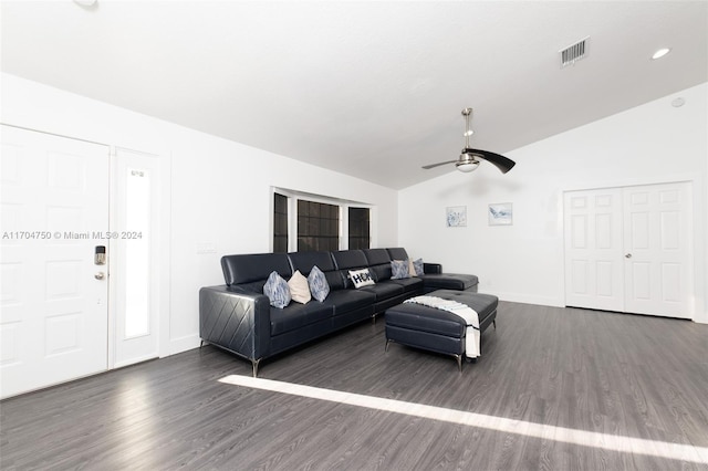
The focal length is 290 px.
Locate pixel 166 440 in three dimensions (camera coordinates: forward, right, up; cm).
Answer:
(178, -114, -125)

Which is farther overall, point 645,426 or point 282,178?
point 282,178

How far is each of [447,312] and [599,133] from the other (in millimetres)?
4554

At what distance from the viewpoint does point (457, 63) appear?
284cm

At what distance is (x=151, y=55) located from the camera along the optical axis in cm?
220

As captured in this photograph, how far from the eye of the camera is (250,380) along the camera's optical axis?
8.36 feet

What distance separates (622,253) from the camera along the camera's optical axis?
4.83 meters

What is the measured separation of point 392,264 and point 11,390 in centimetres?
482

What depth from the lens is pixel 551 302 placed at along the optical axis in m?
5.32

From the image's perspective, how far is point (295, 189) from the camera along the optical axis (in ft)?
14.8

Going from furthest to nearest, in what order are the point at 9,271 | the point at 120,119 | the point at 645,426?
the point at 120,119 → the point at 9,271 → the point at 645,426

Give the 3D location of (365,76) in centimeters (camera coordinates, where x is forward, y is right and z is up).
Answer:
(279, 11, 152)

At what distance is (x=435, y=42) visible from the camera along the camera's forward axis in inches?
98.5

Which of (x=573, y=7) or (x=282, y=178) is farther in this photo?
(x=282, y=178)

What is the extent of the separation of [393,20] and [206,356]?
3.56m

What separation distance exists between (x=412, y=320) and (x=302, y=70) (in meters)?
2.62

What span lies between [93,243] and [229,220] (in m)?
1.31

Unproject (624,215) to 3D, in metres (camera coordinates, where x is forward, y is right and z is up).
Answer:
(4.81, 4.47, 0.34)

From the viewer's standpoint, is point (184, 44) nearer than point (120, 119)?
Yes

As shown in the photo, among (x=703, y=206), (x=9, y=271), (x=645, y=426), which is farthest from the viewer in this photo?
(x=703, y=206)

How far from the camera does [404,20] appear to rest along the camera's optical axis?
2215 millimetres

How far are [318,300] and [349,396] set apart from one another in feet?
4.66

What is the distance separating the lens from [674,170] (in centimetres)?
443
